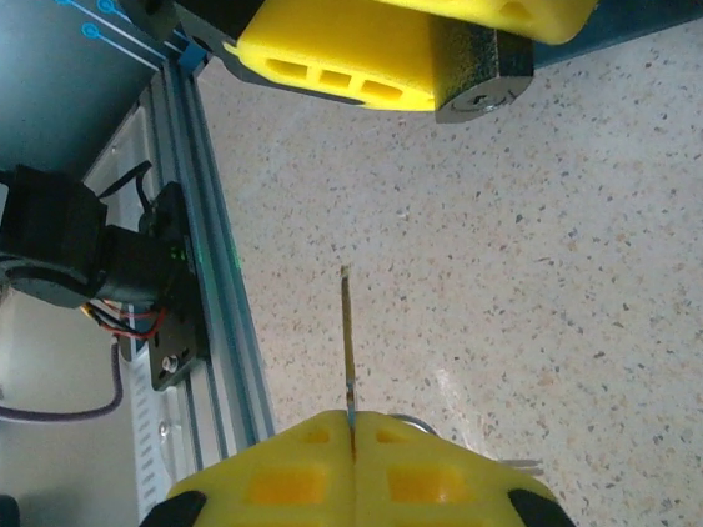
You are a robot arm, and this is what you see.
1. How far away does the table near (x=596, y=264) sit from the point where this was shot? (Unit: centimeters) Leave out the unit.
20.9
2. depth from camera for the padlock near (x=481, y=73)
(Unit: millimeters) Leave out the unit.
87
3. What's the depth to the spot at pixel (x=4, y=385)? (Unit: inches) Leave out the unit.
27.8
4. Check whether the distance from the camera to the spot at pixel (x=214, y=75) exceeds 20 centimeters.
yes
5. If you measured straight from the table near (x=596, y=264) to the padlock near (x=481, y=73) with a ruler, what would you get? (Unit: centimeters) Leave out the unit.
15.0
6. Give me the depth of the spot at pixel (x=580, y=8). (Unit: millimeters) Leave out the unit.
79
